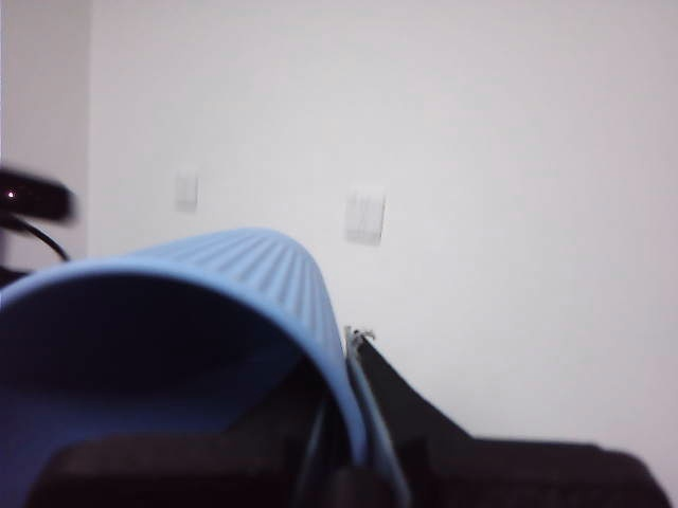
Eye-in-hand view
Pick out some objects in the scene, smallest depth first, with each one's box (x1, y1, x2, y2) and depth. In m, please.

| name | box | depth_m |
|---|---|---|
| white light switch | [345, 187, 386, 246] | 0.957 |
| white light switch | [175, 174, 198, 212] | 1.111 |

